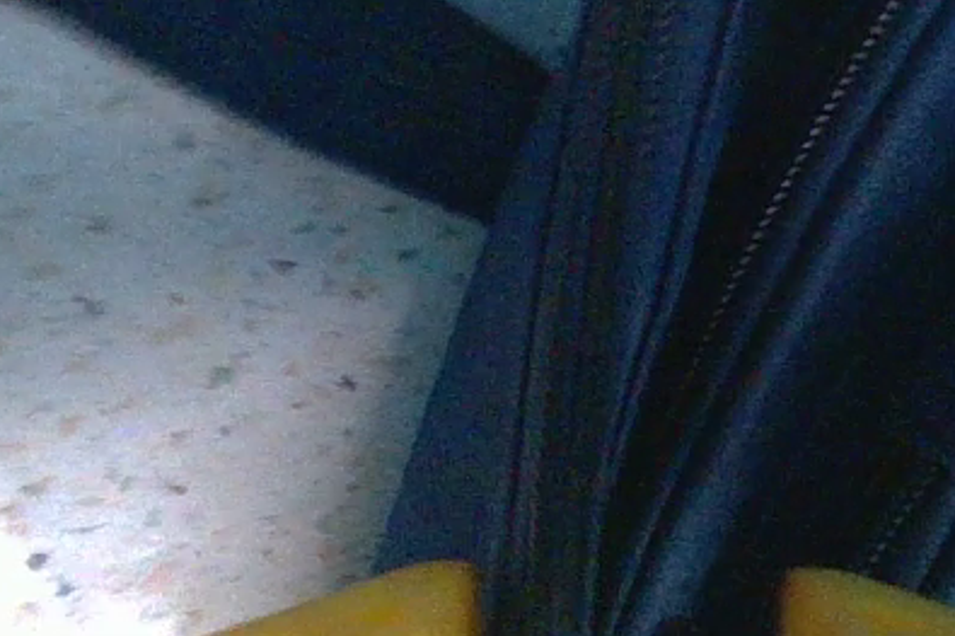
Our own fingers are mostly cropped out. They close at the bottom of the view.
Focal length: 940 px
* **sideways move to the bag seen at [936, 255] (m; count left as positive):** -0.040
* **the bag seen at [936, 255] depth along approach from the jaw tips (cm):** 4.4
